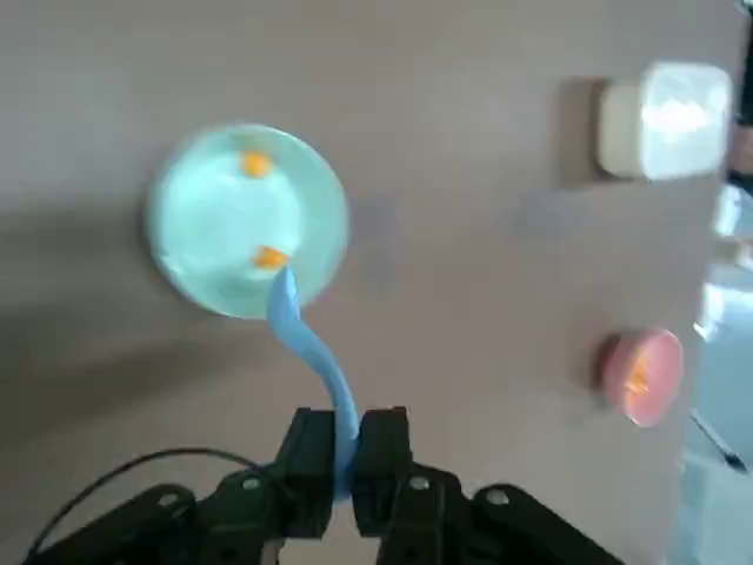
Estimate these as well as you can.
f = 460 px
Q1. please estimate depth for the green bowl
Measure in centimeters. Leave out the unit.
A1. 28.3

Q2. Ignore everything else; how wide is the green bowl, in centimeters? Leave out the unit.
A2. 12.9

